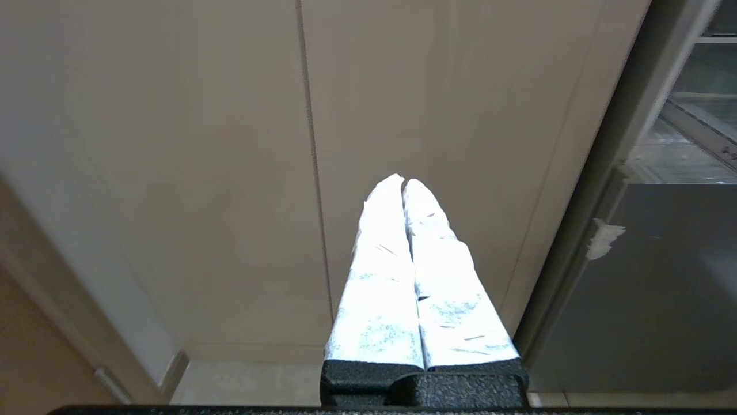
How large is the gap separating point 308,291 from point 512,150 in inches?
24.67

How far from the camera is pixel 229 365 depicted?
4.292ft

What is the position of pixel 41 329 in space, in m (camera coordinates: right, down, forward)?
(-0.664, 0.231, 0.761)

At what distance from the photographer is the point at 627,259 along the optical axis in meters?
0.738

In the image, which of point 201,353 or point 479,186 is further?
point 201,353

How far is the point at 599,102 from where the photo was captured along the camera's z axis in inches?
24.67

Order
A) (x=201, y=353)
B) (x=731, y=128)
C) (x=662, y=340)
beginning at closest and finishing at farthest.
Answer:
(x=731, y=128) → (x=662, y=340) → (x=201, y=353)

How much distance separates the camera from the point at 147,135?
70.0cm

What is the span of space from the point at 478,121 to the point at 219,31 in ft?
1.471

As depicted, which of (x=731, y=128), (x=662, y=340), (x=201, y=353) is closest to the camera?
(x=731, y=128)

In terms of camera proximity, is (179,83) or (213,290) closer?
(179,83)

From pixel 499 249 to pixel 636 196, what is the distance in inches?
11.81

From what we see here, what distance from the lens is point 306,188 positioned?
2.546ft

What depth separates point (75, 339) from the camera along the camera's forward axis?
846 millimetres

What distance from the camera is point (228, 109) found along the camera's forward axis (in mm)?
661

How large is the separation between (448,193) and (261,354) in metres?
0.896

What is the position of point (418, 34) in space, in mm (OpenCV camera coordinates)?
(79, -276, 567)

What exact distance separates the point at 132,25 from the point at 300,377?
43.43 inches

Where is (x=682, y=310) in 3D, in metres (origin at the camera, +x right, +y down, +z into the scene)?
(0.716, 0.213, 0.839)

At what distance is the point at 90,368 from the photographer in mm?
905

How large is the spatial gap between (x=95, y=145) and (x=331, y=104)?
47.2cm

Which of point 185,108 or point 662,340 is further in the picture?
point 662,340

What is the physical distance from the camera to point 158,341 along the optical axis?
3.841 feet
